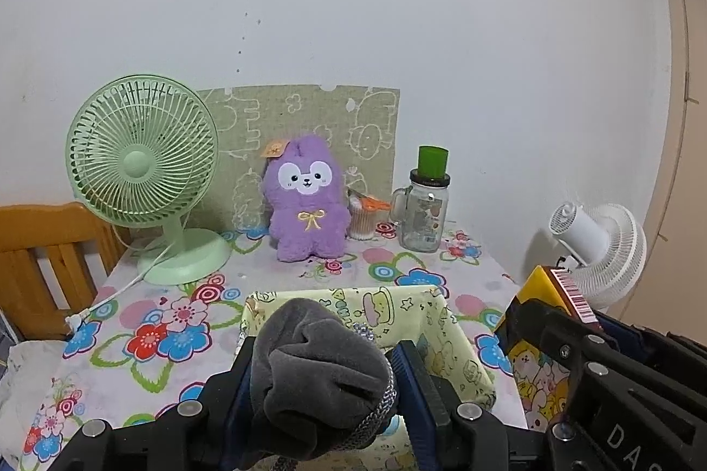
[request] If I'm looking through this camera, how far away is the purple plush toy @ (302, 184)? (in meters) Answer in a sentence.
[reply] From the lens, the purple plush toy @ (302, 184) is about 0.539 m away.
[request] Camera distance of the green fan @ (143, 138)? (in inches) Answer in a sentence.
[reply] The green fan @ (143, 138) appears at a camera distance of 13.6 in.
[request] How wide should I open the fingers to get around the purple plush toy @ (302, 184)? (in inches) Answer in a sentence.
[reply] Width-wise, the purple plush toy @ (302, 184) comes in at 4.9 in.
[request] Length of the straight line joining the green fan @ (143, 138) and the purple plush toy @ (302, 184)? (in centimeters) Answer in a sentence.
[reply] The vector from the green fan @ (143, 138) to the purple plush toy @ (302, 184) has a length of 26.9 cm.
